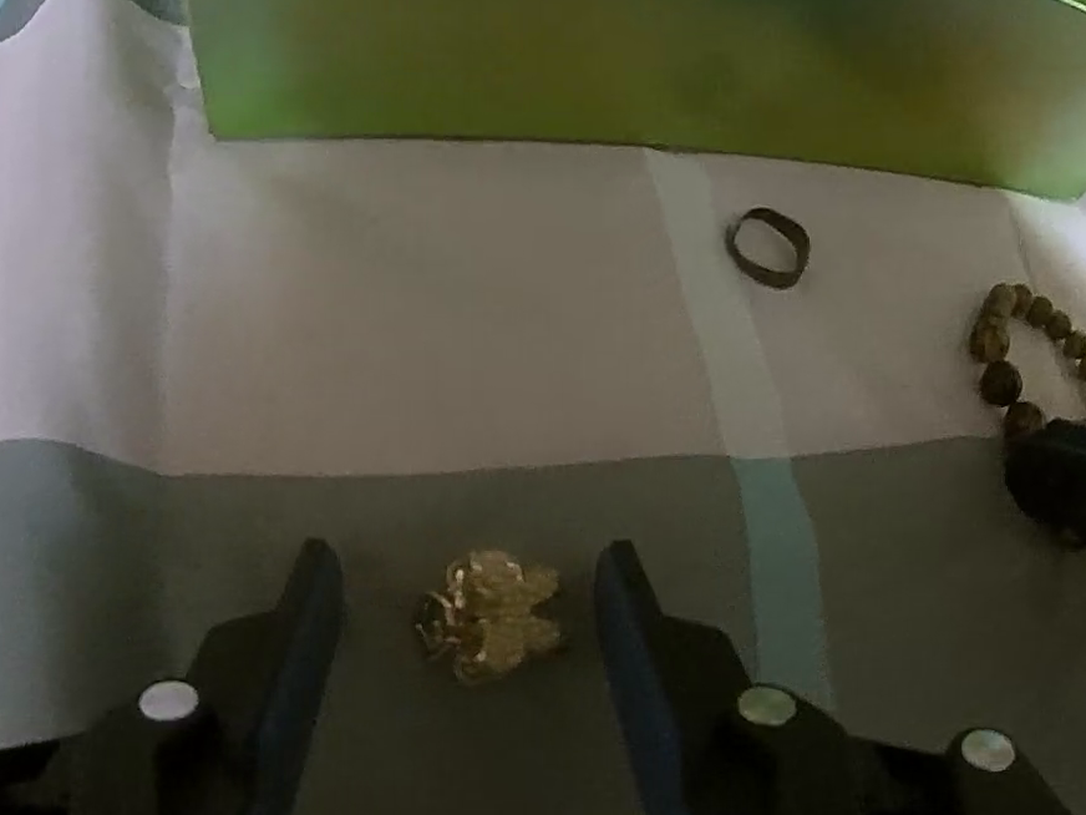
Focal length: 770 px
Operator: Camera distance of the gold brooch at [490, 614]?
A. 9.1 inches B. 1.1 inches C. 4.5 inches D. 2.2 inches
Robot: C
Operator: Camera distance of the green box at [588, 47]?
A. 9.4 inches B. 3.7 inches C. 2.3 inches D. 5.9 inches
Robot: D
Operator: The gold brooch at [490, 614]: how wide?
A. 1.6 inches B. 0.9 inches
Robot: B
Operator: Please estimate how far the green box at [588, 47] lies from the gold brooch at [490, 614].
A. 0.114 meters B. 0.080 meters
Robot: A
